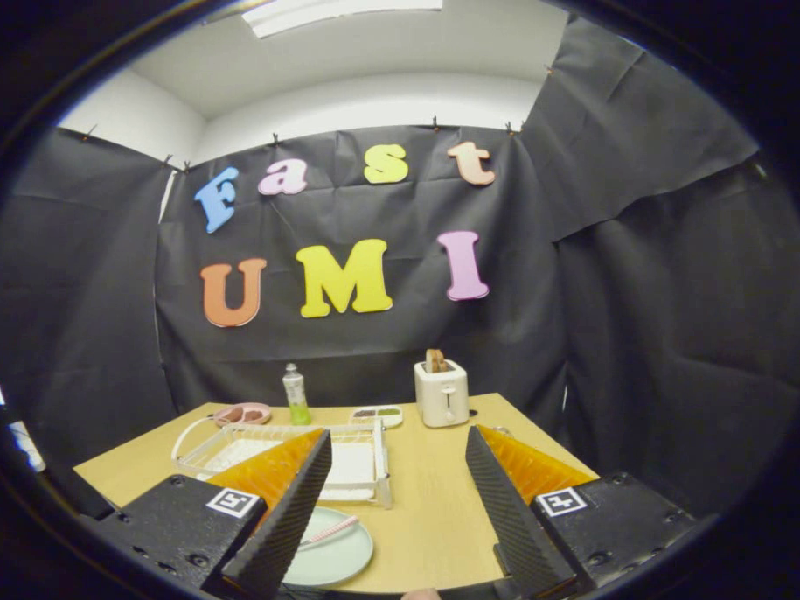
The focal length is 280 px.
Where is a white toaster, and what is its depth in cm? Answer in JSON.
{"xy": [442, 393], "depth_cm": 71.6}
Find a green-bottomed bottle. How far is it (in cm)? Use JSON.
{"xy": [296, 394], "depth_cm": 77.3}
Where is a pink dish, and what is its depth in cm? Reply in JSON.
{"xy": [243, 414], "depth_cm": 82.7}
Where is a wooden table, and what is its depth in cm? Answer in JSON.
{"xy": [438, 516], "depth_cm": 33.0}
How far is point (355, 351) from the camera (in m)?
1.044
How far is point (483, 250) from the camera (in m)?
1.051
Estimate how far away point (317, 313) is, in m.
1.041
